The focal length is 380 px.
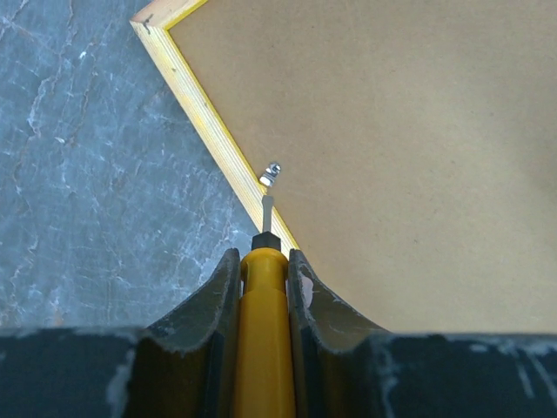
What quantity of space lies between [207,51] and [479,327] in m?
0.254

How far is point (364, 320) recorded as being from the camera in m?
0.081

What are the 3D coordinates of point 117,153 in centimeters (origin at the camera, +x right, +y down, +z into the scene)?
(-11.1, -3.8, 25.6)

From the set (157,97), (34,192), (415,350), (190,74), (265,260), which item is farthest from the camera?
(34,192)

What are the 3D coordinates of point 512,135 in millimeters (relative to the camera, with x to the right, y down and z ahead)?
(137, -43, 221)

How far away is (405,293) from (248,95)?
0.166 m

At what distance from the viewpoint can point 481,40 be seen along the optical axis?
0.209m

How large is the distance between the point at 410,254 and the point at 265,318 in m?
0.186

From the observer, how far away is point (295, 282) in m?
0.105

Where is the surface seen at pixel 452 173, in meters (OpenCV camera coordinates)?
(0.106, -0.022, 0.231)

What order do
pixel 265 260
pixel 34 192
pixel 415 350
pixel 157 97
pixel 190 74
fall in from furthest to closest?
pixel 34 192
pixel 157 97
pixel 190 74
pixel 265 260
pixel 415 350

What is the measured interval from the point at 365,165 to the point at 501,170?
8.0 cm

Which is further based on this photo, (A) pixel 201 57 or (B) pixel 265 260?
(A) pixel 201 57

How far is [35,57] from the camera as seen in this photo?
0.797 ft

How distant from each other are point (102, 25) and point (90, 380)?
259mm

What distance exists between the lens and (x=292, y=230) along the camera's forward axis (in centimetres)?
25.1

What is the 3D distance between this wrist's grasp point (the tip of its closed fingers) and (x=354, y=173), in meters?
0.110

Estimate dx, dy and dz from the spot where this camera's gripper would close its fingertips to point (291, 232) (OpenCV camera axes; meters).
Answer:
(0.013, -0.003, 0.102)

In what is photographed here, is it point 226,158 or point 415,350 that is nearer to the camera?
point 415,350

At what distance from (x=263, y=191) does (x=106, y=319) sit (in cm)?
17.0

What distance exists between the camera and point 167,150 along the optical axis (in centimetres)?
25.3

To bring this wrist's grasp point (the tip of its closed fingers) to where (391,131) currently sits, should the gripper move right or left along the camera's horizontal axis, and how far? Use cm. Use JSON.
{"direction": "right", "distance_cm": 7.2}

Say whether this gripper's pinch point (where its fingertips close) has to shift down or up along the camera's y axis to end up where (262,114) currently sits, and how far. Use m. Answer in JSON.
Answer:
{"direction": "up", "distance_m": 0.077}

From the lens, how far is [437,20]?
20.8cm

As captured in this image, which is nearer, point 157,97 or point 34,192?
point 157,97

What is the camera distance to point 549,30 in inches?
8.04

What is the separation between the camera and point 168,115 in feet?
0.808
